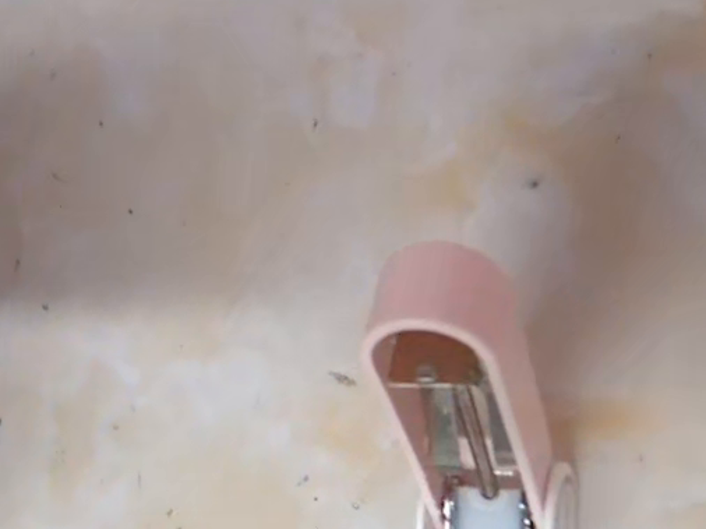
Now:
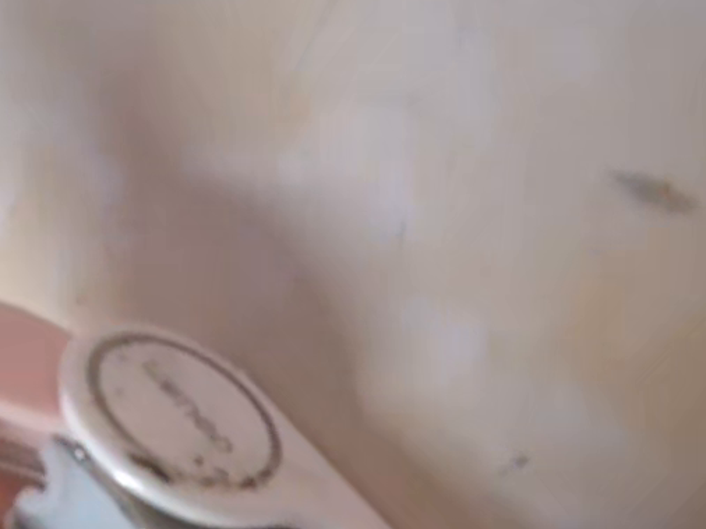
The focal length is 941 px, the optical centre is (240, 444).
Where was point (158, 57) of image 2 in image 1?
[156, 324]
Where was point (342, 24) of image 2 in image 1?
[233, 316]
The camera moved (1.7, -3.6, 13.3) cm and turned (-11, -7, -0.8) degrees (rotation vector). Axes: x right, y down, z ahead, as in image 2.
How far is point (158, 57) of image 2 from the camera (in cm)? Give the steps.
Same point in image 1: (156, 324)
Lens distortion: small, but non-square pixels can throw off triangulation
Depth: about 10.1 cm
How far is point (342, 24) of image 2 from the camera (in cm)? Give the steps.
Same point in image 1: (233, 316)
Lens distortion: small, but non-square pixels can throw off triangulation
Depth: about 8.8 cm
